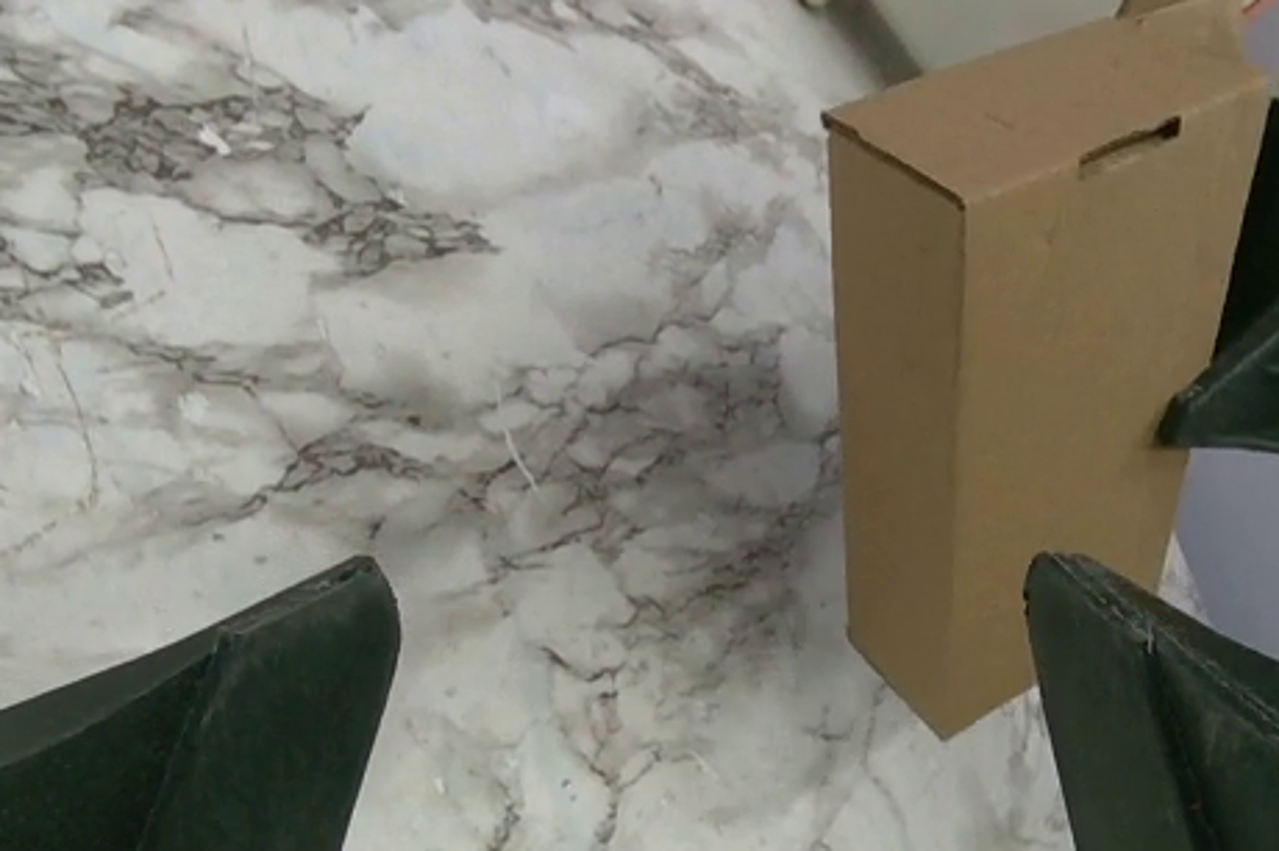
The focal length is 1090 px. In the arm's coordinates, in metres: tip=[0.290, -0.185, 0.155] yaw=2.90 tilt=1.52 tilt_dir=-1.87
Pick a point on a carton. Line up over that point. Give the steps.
Carton: at (1041, 196)
Where the gripper would land: (231, 807)
Offset right in the picture ≈ 0.060 m
Offset up in the picture ≈ 0.100 m
Picture right, in the arm's axes = (cos(yaw), sin(yaw)) = (cos(2.90), sin(2.90)) = (-0.971, 0.239)
Picture up, in the arm's axes = (-sin(yaw), cos(yaw)) = (-0.239, -0.971)
Move = offset right × picture right + offset up × picture up = 0.060 × (-0.971, 0.239) + 0.100 × (-0.239, -0.971) = (-0.082, -0.083) m
Goal = tip + move = (0.290, -0.185) + (-0.082, -0.083) = (0.208, -0.268) m
Distance to move = √((-0.082)² + (-0.083)²) = 0.117 m
Lined up to begin with (within 0.02 m)? 0.117 ≥ 0.02, so no
